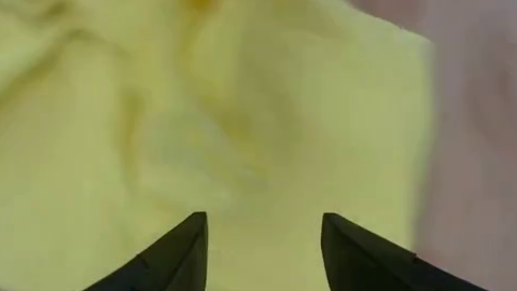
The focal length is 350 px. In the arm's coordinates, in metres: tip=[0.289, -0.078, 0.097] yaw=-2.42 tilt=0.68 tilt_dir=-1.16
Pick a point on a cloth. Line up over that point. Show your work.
Cloth: pixel (120, 101)
Going straight down, the gripper lands at: (216, 253)
Gap right in the picture ≈ -0.062 m
Gap up in the picture ≈ 0.090 m
Picture right, in the arm's axes = (cos(yaw), sin(yaw)) = (cos(-2.42), sin(-2.42)) = (-0.751, -0.661)
Picture up, in the arm's axes = (-sin(yaw), cos(yaw)) = (0.661, -0.751)
Move = gap right × picture right + gap up × picture up = -0.062 × (-0.751, -0.661) + 0.090 × (0.661, -0.751) = (0.106, -0.027) m
New position = tip + move = (0.289, -0.078) + (0.106, -0.027) = (0.395, -0.105) m
Length of the move = √(0.106² + (-0.027)²) = 0.109 m
Lined up to begin with (within 0.02 m)? 0.109 ≥ 0.02, so no
